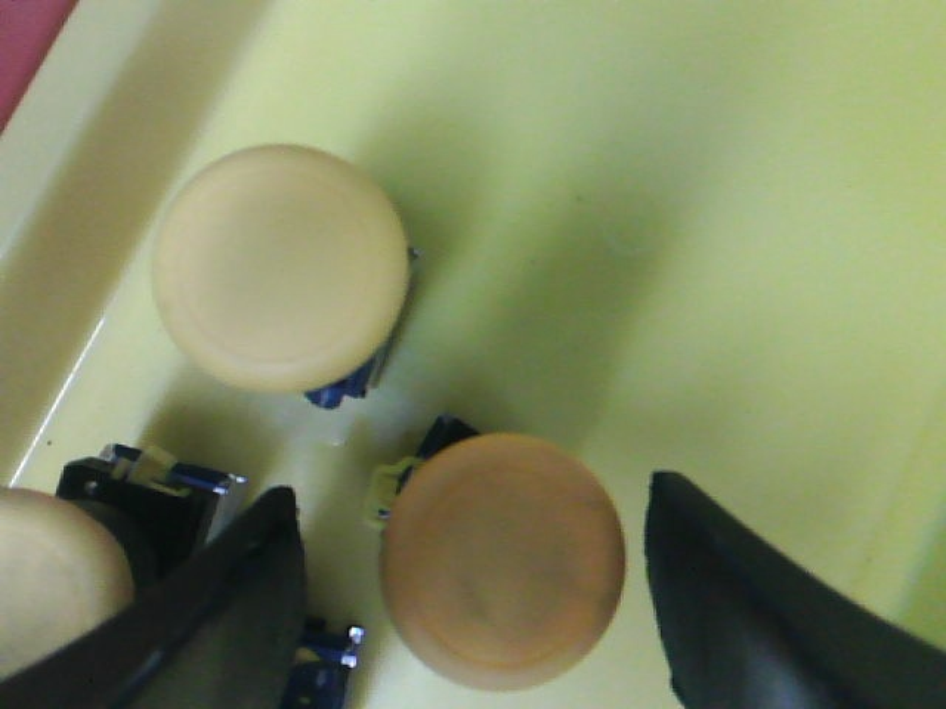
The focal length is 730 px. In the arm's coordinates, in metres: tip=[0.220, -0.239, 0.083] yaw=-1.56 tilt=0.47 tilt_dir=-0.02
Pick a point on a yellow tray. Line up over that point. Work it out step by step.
Yellow tray: pixel (671, 206)
Spot straight below the gripper: (487, 537)
Gap right in the picture ≈ 0.052 m
Gap up in the picture ≈ 0.073 m
Picture right, in the arm's axes = (cos(yaw), sin(yaw)) = (cos(-1.56), sin(-1.56)) = (0.011, -1.000)
Picture up, in the arm's axes = (-sin(yaw), cos(yaw)) = (1.000, 0.011)
Move = gap right × picture right + gap up × picture up = 0.052 × (0.011, -1.000) + 0.073 × (1.000, 0.011) = (0.074, -0.051) m
New position = tip + move = (0.220, -0.239) + (0.074, -0.051) = (0.294, -0.290) m
Length of the move = √(0.074² + (-0.051)²) = 0.090 m
Lined up before the move (within 0.02 m)? 0.090 ≥ 0.02, so no
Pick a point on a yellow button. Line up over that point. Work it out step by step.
Yellow button: pixel (281, 254)
Spot straight below the gripper: (487, 537)
Gap right in the picture ≈ -0.031 m
Gap up in the picture ≈ 0.044 m
Picture right, in the arm's axes = (cos(yaw), sin(yaw)) = (cos(-1.56), sin(-1.56)) = (0.011, -1.000)
Picture up, in the arm's axes = (-sin(yaw), cos(yaw)) = (1.000, 0.011)
Move = gap right × picture right + gap up × picture up = -0.031 × (0.011, -1.000) + 0.044 × (1.000, 0.011) = (0.044, 0.031) m
New position = tip + move = (0.220, -0.239) + (0.044, 0.031) = (0.264, -0.208) m
Length of the move = √(0.044² + 0.031²) = 0.054 m
Lined up before the move (within 0.02 m)? 0.054 ≥ 0.02, so no
